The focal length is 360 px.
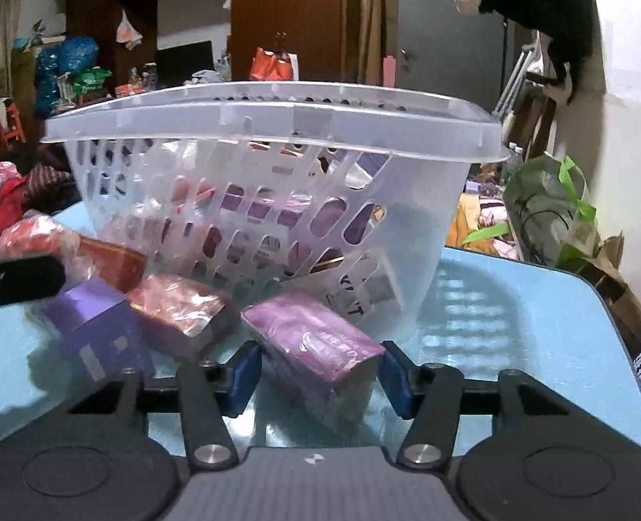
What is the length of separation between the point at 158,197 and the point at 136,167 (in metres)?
0.022

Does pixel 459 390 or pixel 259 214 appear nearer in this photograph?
pixel 459 390

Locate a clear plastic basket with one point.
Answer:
(272, 169)

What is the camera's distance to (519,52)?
1897 mm

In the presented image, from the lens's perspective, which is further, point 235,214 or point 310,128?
point 235,214

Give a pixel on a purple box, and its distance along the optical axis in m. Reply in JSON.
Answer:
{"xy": [312, 340], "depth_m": 0.128}

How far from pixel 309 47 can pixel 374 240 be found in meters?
2.302

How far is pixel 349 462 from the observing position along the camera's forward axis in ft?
0.182

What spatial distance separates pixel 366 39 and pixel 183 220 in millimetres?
2556

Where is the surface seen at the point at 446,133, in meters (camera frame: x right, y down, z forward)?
(0.044, -0.045, 0.115)

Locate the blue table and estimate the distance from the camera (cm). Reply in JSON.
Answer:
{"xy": [516, 323], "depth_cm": 21.7}

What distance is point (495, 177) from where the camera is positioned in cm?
144.7

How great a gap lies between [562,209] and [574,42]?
59.3 cm

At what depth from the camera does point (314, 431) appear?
0.485ft

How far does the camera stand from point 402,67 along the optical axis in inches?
87.42

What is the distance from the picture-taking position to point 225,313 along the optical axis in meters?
0.195

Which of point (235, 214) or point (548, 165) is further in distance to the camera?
point (548, 165)

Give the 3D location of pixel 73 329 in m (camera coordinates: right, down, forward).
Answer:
(-0.107, 0.029, 0.125)

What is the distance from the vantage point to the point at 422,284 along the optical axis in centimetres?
18.1

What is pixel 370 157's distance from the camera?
0.445 ft
